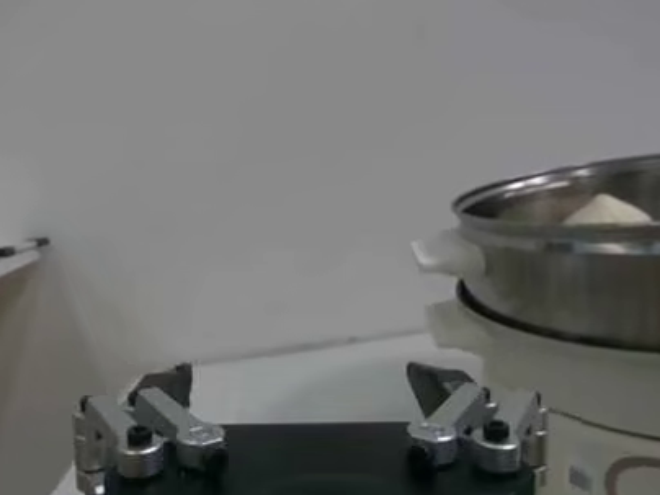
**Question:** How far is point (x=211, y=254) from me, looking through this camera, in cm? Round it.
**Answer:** Somewhere near 75 centimetres.

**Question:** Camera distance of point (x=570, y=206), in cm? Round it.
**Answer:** 53 centimetres.

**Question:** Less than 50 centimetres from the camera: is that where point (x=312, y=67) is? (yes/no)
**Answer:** no

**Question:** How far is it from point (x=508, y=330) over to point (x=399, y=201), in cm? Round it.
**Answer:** About 39 centimetres.

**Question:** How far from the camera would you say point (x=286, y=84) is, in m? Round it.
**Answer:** Looks like 0.71 metres.

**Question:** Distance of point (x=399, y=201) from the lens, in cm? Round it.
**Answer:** 74 centimetres or so.

